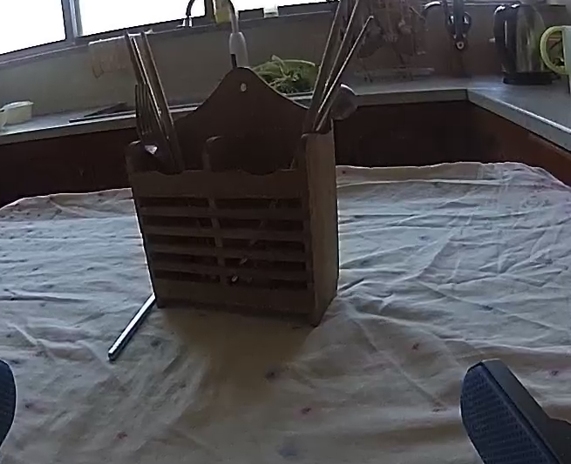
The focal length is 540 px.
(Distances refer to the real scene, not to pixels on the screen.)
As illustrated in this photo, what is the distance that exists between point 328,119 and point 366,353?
0.173 meters

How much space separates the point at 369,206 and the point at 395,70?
1.223m

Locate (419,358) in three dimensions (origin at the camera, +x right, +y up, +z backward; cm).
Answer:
(8.8, -8.2, -33.5)

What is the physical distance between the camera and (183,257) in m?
0.417

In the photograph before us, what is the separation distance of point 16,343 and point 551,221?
0.522m

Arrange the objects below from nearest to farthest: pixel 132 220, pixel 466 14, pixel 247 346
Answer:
1. pixel 247 346
2. pixel 132 220
3. pixel 466 14

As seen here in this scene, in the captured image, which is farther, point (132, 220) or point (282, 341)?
point (132, 220)

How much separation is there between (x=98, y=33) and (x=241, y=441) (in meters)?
2.193

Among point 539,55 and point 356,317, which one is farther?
point 539,55

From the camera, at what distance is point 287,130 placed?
0.414 m

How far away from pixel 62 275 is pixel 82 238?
0.107 m

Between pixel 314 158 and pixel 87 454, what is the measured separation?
240 millimetres

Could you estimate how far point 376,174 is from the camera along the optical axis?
69.3 cm

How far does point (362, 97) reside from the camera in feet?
4.476

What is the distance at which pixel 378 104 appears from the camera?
4.485 feet

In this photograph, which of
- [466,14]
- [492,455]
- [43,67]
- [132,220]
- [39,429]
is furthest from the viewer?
[43,67]

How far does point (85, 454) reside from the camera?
0.267 m

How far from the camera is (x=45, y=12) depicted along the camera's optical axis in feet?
6.795

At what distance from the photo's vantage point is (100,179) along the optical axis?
4.947 ft

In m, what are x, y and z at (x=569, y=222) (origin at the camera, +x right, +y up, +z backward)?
(0.299, 0.007, -0.509)

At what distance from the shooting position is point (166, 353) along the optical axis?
1.211 ft

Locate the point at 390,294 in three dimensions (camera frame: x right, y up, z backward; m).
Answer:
(0.085, -0.050, -0.424)

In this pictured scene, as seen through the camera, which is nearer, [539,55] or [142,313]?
[142,313]
